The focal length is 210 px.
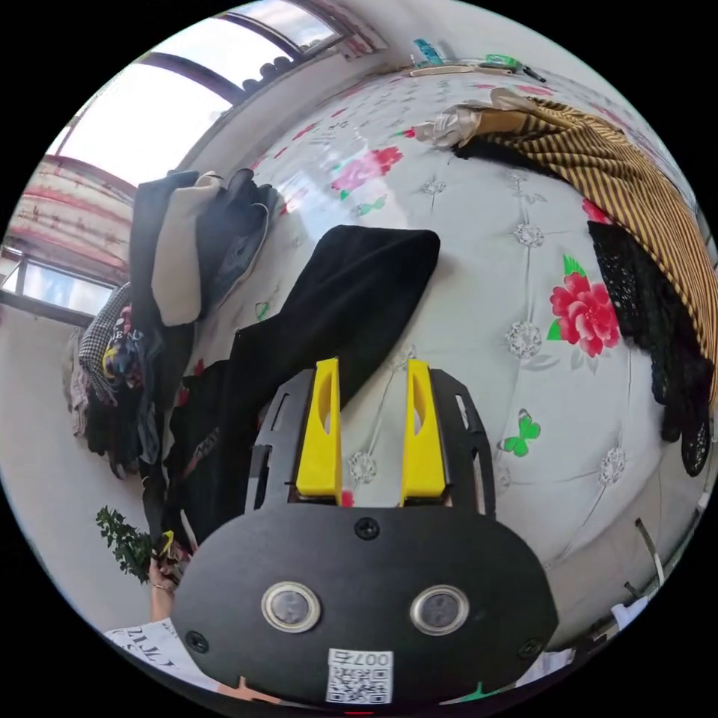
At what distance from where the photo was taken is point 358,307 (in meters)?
0.228

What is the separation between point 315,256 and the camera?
0.924ft

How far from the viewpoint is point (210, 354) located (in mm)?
471

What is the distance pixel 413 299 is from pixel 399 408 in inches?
4.51

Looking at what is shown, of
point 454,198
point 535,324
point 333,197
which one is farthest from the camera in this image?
point 333,197

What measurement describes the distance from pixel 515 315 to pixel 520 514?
18.2 centimetres

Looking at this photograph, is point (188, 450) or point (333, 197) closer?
point (333, 197)

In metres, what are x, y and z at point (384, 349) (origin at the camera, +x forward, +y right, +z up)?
(0.218, 0.030, 0.016)

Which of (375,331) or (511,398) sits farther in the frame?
(375,331)

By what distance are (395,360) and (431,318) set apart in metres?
0.057

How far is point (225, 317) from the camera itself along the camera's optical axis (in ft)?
1.501

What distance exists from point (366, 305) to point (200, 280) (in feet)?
1.599

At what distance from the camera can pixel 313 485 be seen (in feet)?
0.201

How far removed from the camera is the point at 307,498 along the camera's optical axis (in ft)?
0.198

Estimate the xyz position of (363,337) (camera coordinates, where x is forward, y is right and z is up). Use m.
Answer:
(0.230, 0.008, 0.030)

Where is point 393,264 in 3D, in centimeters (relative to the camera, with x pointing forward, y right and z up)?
(21.3, 4.1, 10.9)

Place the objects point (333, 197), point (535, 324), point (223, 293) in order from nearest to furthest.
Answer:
1. point (535, 324)
2. point (333, 197)
3. point (223, 293)

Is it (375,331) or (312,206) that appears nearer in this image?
(375,331)

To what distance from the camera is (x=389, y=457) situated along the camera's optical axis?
201 millimetres

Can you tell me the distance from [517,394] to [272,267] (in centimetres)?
44.4

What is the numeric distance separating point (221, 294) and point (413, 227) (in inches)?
19.45

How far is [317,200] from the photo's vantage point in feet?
1.169

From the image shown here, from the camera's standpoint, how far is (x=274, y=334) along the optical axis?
272 millimetres
